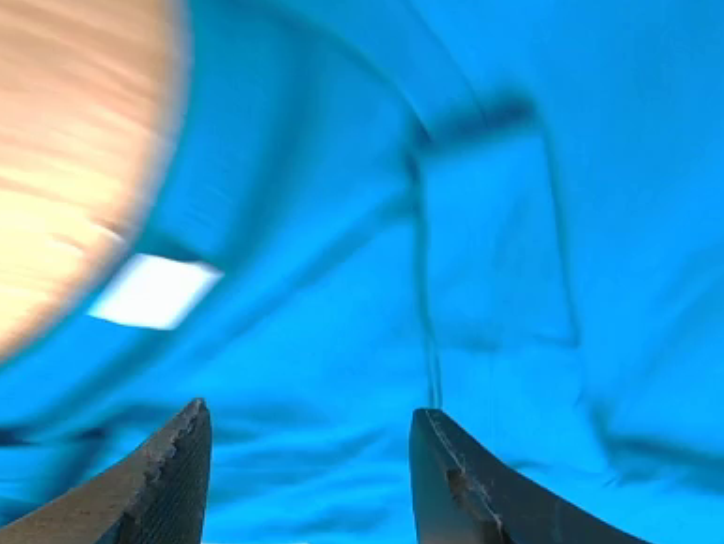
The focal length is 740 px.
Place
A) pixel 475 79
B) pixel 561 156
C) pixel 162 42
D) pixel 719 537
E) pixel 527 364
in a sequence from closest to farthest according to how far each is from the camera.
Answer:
pixel 162 42 < pixel 475 79 < pixel 561 156 < pixel 527 364 < pixel 719 537

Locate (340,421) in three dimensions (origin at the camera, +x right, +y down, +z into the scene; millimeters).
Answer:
(-8, 53, 257)

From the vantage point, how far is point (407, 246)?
0.710 feet

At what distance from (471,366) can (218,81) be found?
137mm

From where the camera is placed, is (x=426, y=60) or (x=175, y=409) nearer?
(x=426, y=60)

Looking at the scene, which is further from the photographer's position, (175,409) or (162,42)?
(175,409)

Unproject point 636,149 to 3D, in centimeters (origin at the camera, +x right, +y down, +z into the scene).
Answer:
(8.0, -3.5, 22.0)

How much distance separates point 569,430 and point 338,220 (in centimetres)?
14.4

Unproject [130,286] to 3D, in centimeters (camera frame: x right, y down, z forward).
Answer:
(-6.3, 0.4, 19.8)

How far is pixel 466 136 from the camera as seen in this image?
0.198m

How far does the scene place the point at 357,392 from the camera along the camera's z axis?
0.823ft

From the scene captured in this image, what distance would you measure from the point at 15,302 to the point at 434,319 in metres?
0.124

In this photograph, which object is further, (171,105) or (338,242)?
(338,242)

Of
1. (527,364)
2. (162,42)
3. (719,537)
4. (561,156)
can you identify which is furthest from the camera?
(719,537)

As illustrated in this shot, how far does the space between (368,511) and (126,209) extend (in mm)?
174

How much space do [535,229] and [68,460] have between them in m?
0.161

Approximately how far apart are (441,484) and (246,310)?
115 millimetres

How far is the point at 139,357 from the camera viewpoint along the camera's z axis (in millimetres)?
210

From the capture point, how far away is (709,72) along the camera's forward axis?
0.689 feet

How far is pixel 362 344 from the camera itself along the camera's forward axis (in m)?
0.237

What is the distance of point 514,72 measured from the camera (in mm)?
191

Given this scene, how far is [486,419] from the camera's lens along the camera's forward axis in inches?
10.98

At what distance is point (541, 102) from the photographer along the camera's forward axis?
19.9 centimetres
